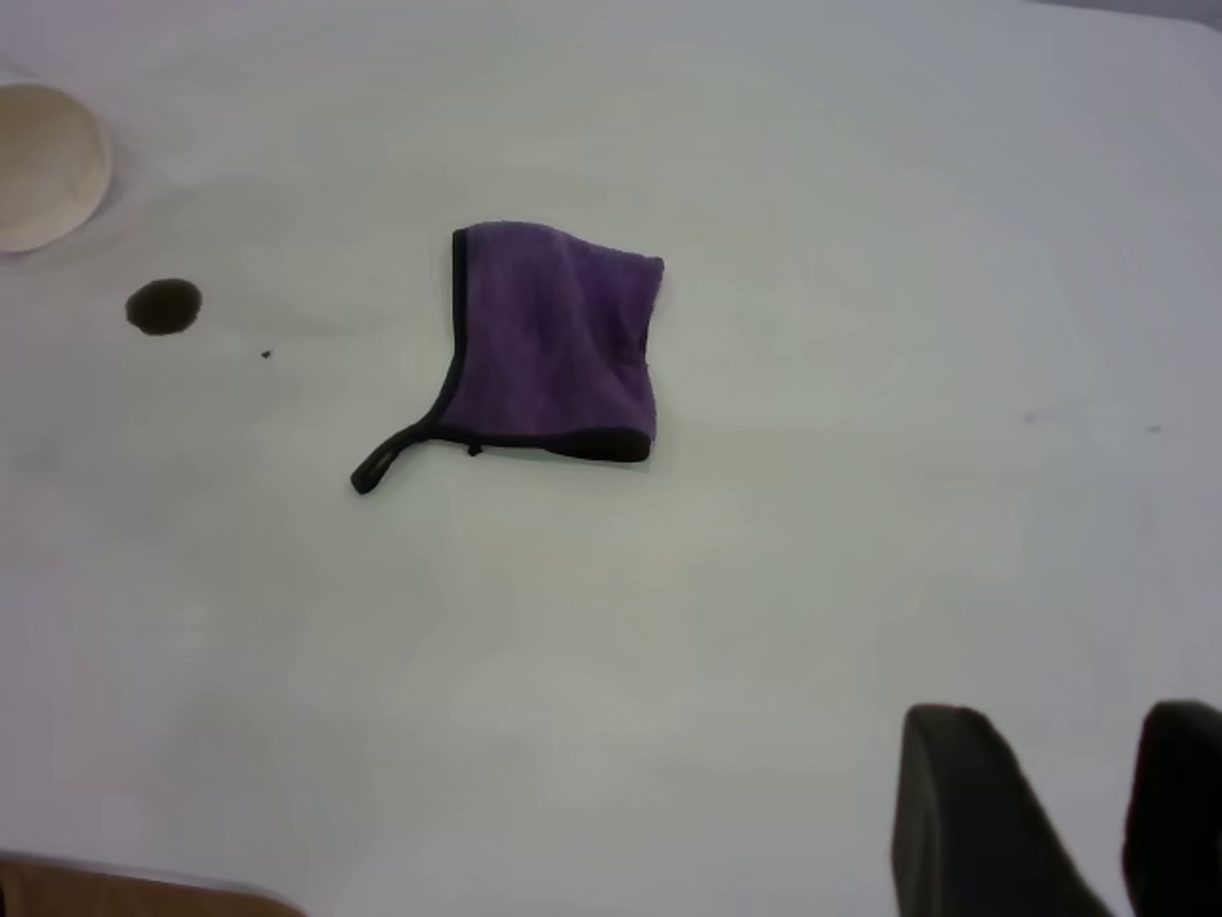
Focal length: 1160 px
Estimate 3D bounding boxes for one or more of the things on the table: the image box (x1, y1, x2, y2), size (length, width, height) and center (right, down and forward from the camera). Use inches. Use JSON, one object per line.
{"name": "purple cloth", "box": [351, 222, 664, 493], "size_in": [5.7, 5.3, 0.7], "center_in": [-1.8, -2.1, 22.4]}

